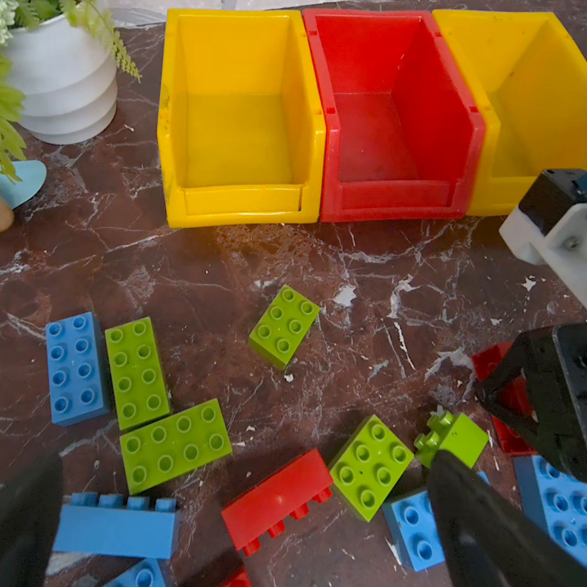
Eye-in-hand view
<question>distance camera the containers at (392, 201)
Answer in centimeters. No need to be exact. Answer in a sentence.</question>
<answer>In this image, the depth of the containers at (392, 201) is roughly 29 centimeters.</answer>
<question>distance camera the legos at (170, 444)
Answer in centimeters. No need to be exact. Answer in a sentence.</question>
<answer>In this image, the depth of the legos at (170, 444) is roughly 23 centimeters.</answer>
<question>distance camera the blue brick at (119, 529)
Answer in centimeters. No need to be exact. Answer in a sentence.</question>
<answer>In this image, the depth of the blue brick at (119, 529) is roughly 20 centimeters.</answer>
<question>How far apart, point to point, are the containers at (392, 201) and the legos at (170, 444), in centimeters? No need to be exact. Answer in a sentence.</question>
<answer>Going straight from the containers at (392, 201) to the legos at (170, 444) covers 23 centimeters.</answer>
